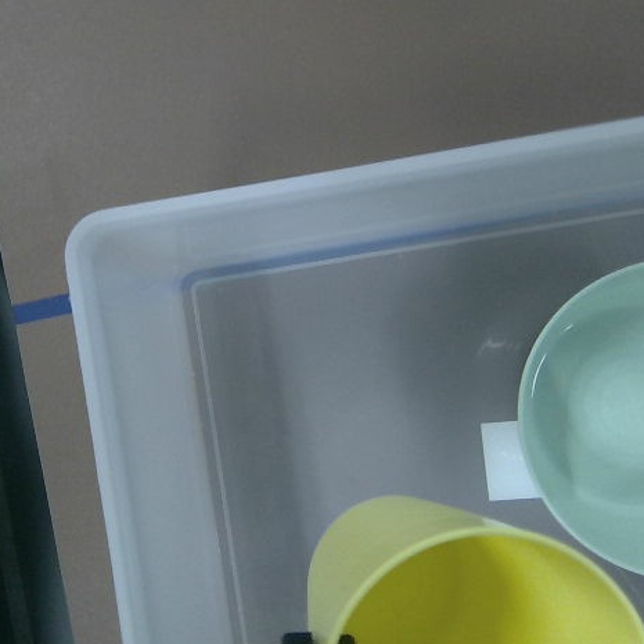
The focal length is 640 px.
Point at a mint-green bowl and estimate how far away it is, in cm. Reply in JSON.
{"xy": [618, 382], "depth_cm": 27.7}
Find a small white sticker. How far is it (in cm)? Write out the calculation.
Position in the image: (510, 481)
Opposite edges: (505, 421), (514, 498)
Apparent size = sqrt((514 - 505)**2 + (498 - 421)**2) = 78 px
Physical size ~ 3.4 cm
Distance from the camera = focal length * physical size / apparent size = 640 * 3.4 / 78 = 27.9 cm
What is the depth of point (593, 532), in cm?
25.6
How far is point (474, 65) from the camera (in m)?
0.286
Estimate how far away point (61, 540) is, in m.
0.307
